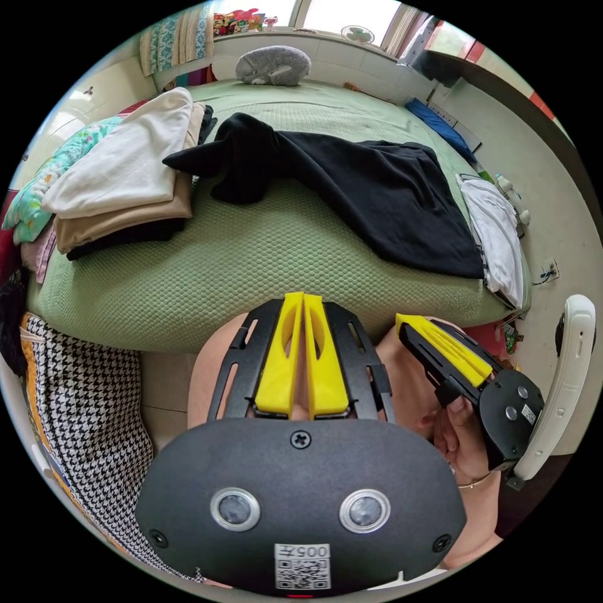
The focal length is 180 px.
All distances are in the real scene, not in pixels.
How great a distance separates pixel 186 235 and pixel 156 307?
10.5cm

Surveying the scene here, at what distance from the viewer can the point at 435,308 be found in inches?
9.81

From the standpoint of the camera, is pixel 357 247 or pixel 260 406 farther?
pixel 357 247

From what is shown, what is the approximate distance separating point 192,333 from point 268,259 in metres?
0.14

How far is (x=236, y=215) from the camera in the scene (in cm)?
20.8

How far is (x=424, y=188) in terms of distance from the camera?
0.778 ft

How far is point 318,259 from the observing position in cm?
20.8

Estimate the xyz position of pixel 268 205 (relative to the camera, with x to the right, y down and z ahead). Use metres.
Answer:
(-0.049, -0.138, 0.215)

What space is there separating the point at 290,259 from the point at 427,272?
0.21 metres

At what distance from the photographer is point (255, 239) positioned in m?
0.20

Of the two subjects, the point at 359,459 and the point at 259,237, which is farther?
the point at 259,237

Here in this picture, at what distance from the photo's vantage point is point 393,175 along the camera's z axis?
22.0 centimetres

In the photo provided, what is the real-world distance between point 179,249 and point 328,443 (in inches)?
10.23

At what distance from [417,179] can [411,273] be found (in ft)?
0.62

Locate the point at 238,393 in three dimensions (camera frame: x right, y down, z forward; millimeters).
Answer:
(-27, 36, 64)

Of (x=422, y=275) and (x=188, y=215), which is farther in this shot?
(x=422, y=275)

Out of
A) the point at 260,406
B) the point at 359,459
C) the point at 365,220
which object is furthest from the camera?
the point at 365,220

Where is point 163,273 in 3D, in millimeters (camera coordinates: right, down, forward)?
(-186, -43, 186)

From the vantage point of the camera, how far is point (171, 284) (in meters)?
0.19

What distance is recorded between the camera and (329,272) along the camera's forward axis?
0.684 feet

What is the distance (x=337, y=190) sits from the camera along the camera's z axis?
7.73 inches

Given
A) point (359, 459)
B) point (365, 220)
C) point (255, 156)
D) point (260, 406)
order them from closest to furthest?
point (359, 459) → point (260, 406) → point (255, 156) → point (365, 220)

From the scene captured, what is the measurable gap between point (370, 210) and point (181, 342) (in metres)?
0.32
